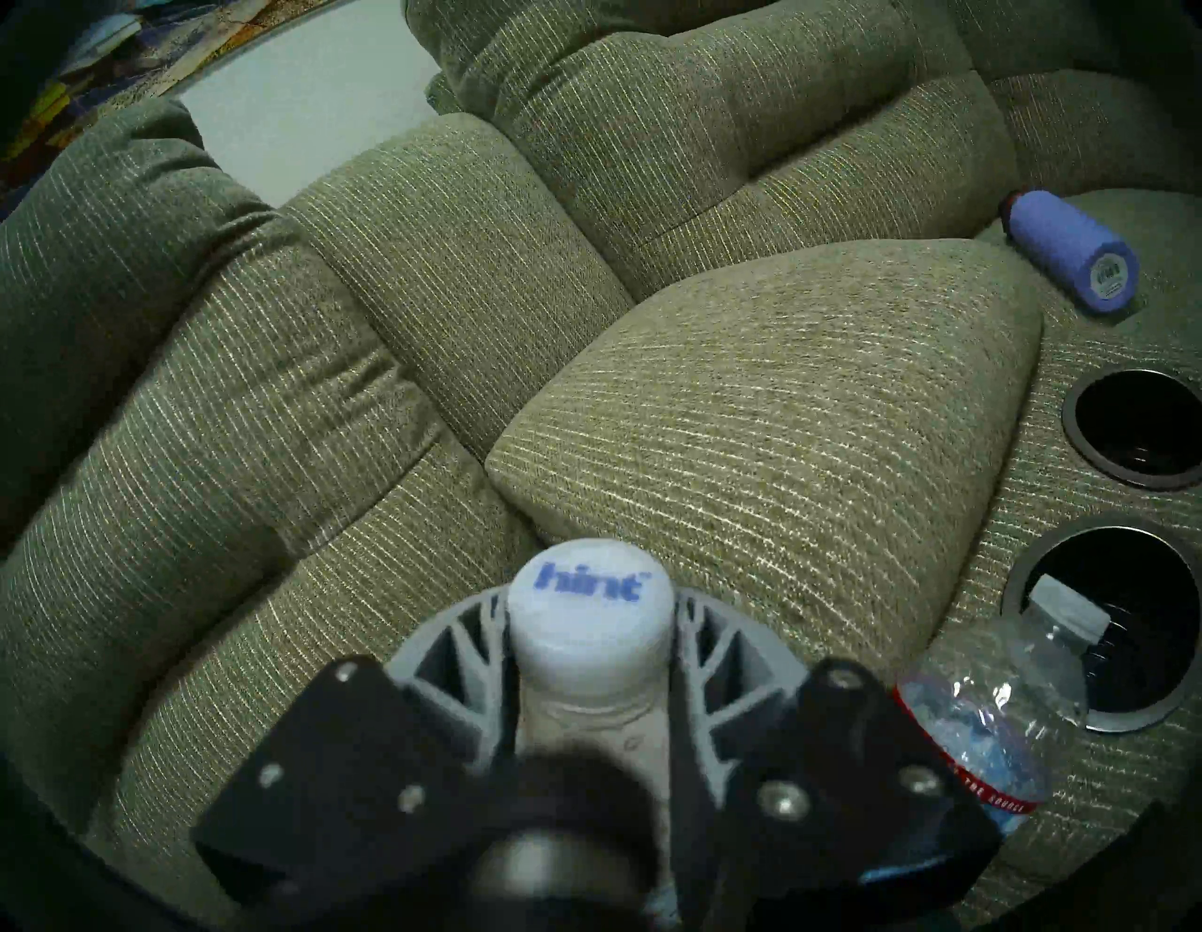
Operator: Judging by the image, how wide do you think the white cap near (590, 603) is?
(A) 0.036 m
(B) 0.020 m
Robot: (A) 0.036 m
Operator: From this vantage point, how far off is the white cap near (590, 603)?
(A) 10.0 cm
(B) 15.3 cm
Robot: (A) 10.0 cm
